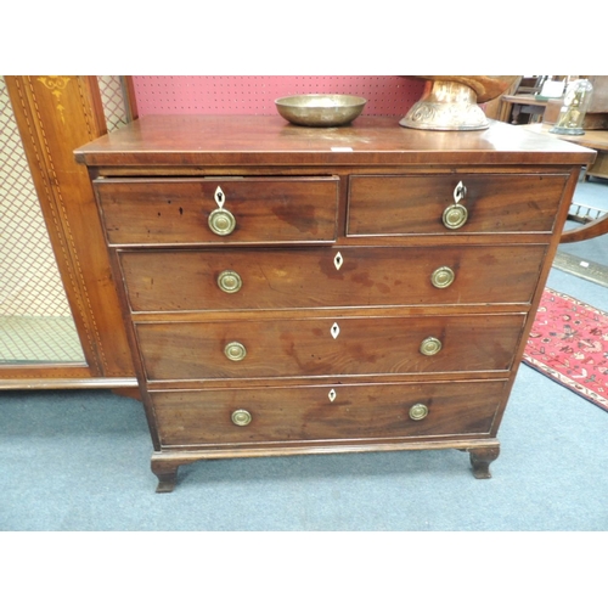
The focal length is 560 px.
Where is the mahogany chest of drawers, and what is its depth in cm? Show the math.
Pixel: (328, 280)
Endpoints: (117, 287), (547, 272)
Size in pixels = sqrt((547 - 117)**2 + (287 - 272)**2) = 430 px
Real size ~ 99.7 cm
Distance = focal length * real size / size in pixels = 560 * 99.7 / 430 = 129.8 cm
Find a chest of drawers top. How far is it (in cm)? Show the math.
Pixel: (309, 144)
Endpoints: (83, 147), (594, 155)
Size in pixels = sqrt((594 - 83)**2 + (155 - 147)**2) = 511 px
Real size ~ 108.7 cm
Distance = focal length * real size / size in pixels = 560 * 108.7 / 511 = 119.1 cm
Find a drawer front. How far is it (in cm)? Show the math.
Pixel: (328, 279)
Endpoints: (128, 282), (536, 271)
Size in pixels = sqrt((536 - 128)**2 + (282 - 271)**2) = 408 px
Real size ~ 94.3 cm
Distance = focal length * real size / size in pixels = 560 * 94.3 / 408 = 129.4 cm
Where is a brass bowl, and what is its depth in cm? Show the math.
Pixel: (320, 110)
Endpoints: (276, 108), (362, 108)
Size in pixels = 362 - 276 = 86 px
Real size ~ 21.0 cm
Distance = focal length * real size / size in pixels = 560 * 21.0 / 86 = 136.7 cm
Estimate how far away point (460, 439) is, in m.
1.56
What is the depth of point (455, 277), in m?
1.30
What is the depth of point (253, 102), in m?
1.60
